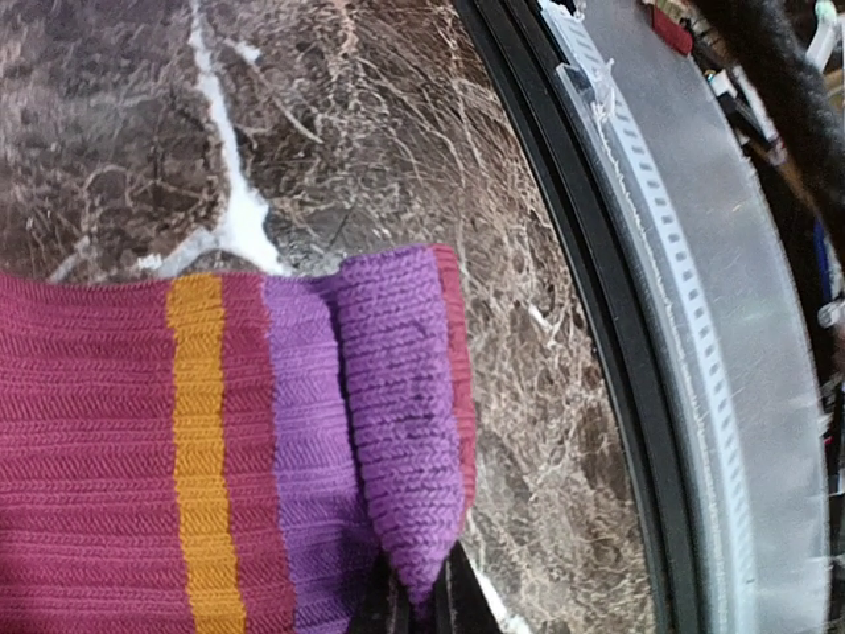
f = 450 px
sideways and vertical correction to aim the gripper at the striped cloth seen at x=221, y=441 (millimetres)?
Left 39 millimetres; up 32 millimetres.
